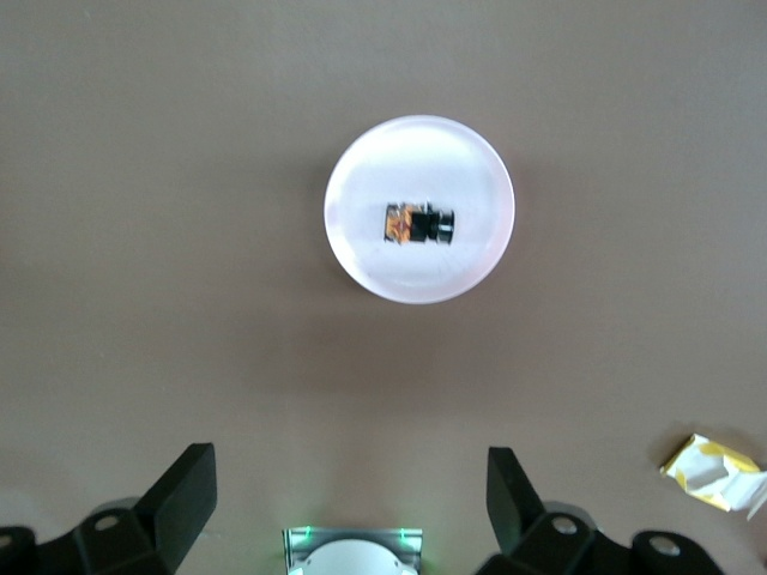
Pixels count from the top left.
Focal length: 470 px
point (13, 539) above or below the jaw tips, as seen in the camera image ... below
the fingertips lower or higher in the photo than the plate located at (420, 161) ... lower
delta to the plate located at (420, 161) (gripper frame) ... 0.046 m right, 0.150 m up and 0.302 m forward
